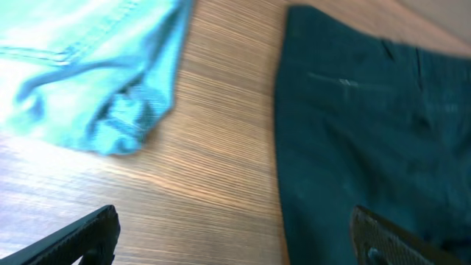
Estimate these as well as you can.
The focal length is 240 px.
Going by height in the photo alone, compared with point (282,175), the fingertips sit lower.
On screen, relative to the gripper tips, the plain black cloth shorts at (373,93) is higher.
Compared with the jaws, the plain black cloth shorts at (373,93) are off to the right.
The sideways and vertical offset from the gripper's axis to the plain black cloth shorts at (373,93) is 20.2 cm to the right and 2.8 cm down.
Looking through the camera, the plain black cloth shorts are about 34.8 cm away.
